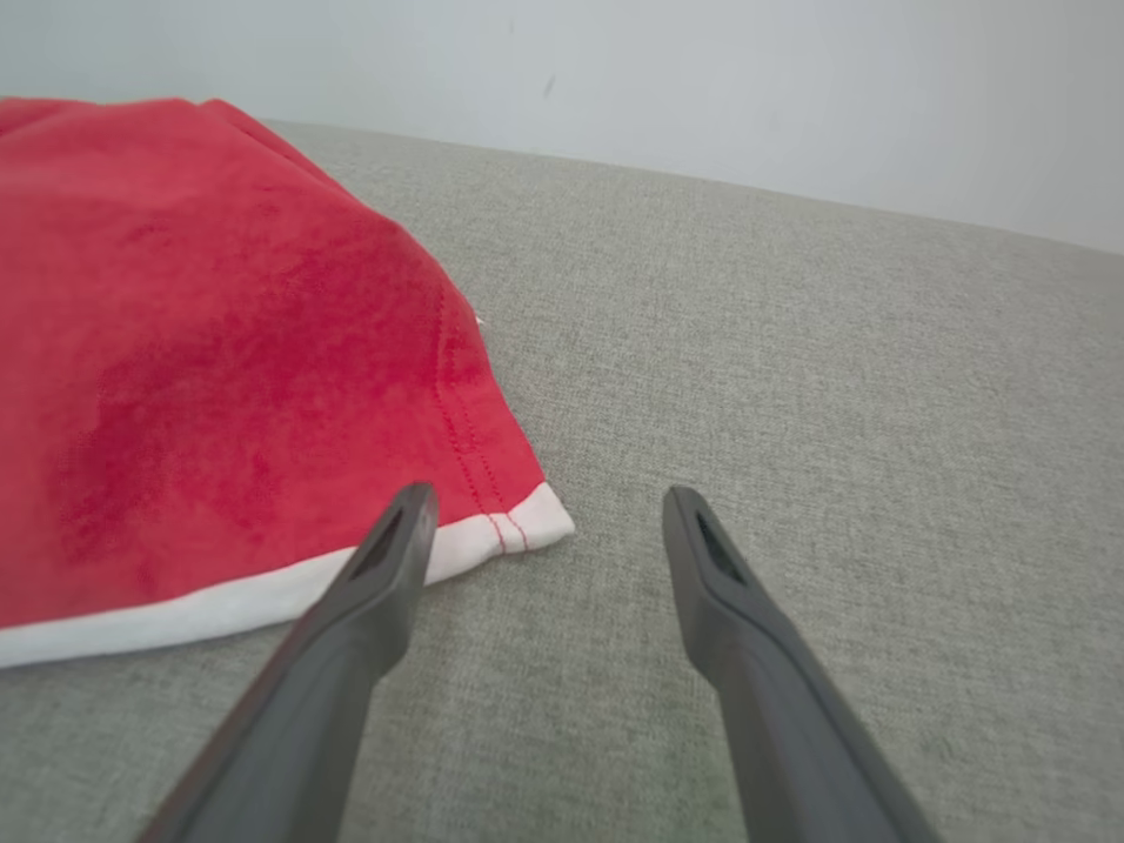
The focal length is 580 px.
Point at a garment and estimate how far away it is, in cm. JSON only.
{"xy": [100, 386], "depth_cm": 10.5}
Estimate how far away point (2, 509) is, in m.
0.099
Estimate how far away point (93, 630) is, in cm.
10.6
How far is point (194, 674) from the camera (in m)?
0.114
